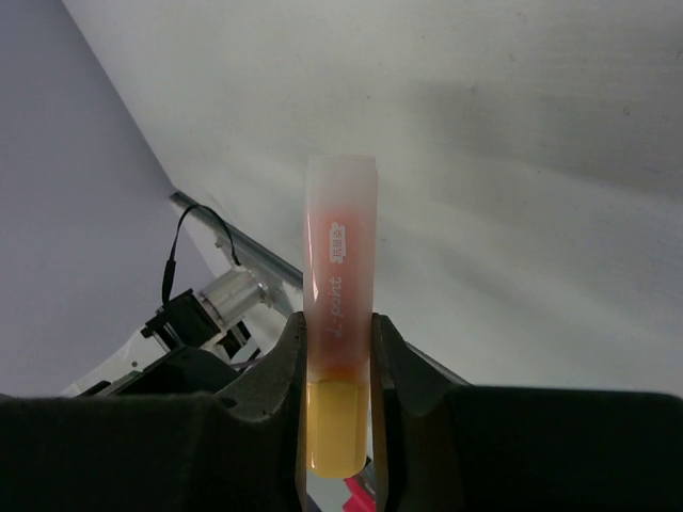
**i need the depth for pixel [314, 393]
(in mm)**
About 141 millimeters

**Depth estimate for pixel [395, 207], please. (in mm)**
About 253 millimeters

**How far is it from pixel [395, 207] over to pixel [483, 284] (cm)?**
About 6.8 centimeters

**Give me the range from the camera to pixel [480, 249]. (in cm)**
About 21.7 centimeters

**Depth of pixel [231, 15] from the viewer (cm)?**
About 26.3 centimeters

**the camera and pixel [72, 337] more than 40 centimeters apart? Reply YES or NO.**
YES

